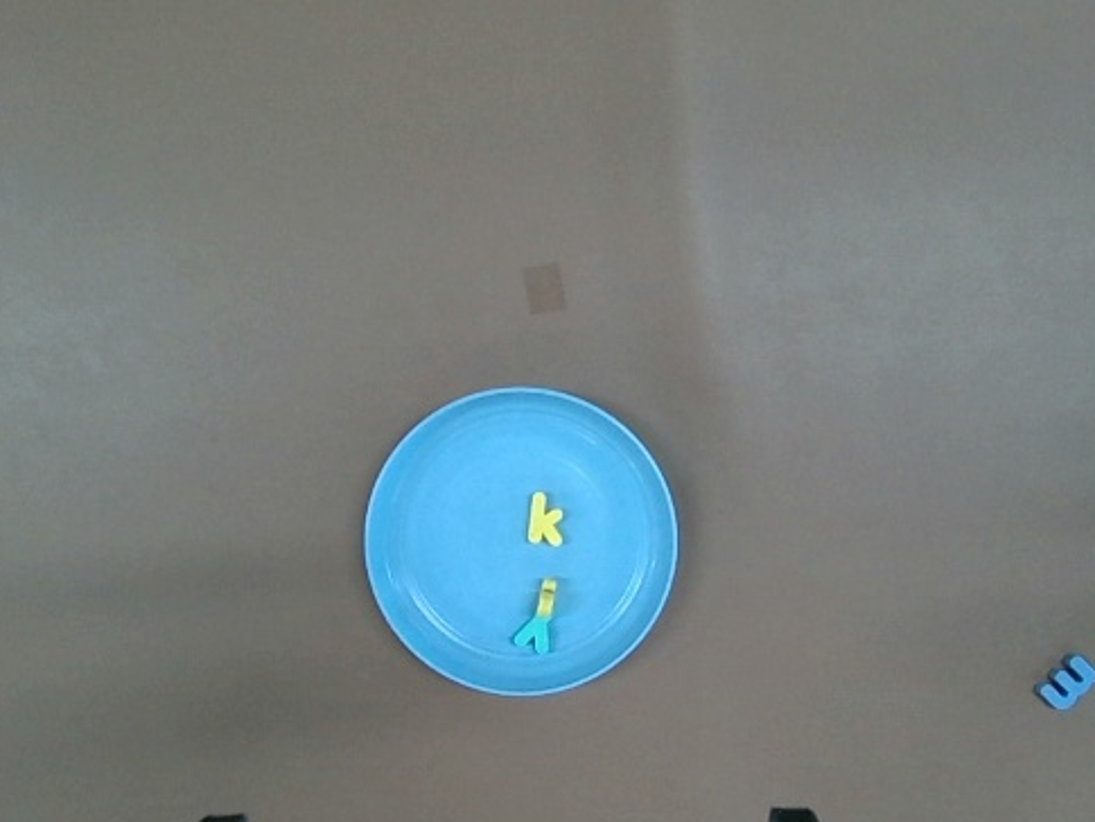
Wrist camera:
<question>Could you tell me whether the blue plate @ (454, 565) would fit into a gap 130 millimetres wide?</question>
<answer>nope</answer>
